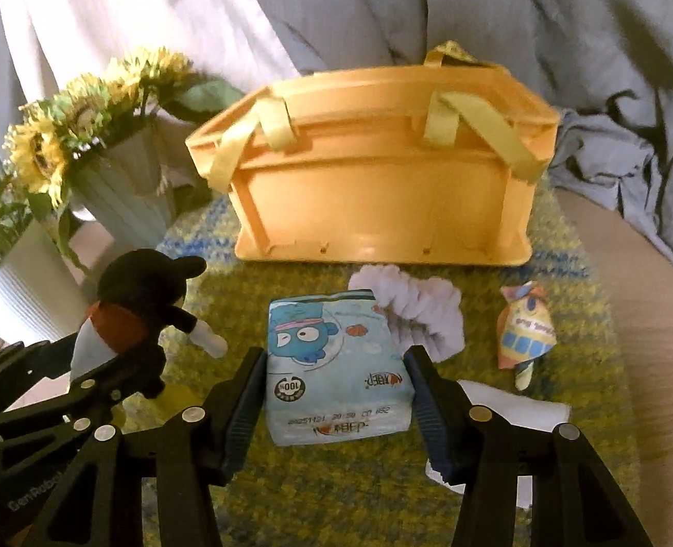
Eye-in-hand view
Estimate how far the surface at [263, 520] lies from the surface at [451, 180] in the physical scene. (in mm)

270 mm

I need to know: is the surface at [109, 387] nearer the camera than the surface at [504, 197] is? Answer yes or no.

Yes

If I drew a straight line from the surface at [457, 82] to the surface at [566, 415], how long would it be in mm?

340 mm

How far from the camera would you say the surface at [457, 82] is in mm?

293 mm

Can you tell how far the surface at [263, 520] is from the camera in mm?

151 mm

